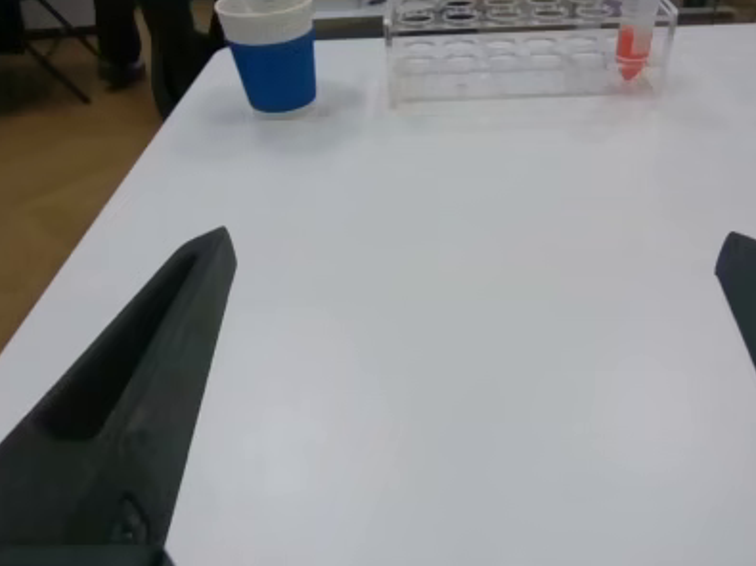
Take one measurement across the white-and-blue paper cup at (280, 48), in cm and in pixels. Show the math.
Actual span: about 6.2 cm
Edges: (235, 54), (313, 45)
Apparent span = sqrt((313 - 235)^2 + (54 - 45)^2) = 79 px
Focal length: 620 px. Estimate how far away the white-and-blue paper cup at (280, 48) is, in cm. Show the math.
Distance from the camera = focal length * actual span / apparent span = 620 * 6.2 / 79 = 48.7 cm
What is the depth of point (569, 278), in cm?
36.3
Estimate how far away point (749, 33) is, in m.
0.632
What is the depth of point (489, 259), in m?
0.380
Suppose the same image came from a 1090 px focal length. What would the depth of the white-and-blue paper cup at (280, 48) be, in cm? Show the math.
Distance from the camera = focal length * actual span / apparent span = 1090 * 6.2 / 79 = 85.5 cm
